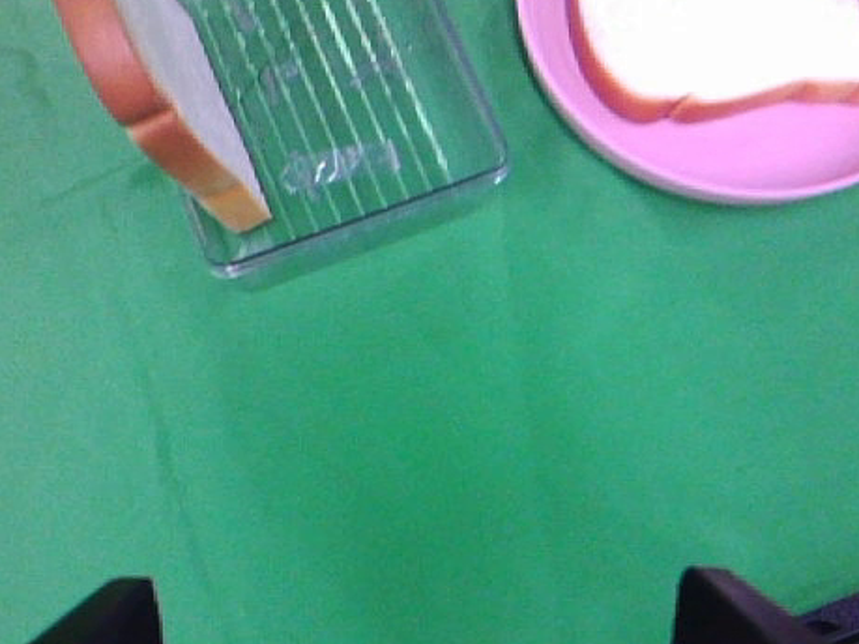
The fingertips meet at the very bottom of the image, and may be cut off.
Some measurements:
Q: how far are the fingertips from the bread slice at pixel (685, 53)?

0.371 metres

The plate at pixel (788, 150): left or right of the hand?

right

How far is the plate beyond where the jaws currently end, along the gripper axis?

0.336 metres

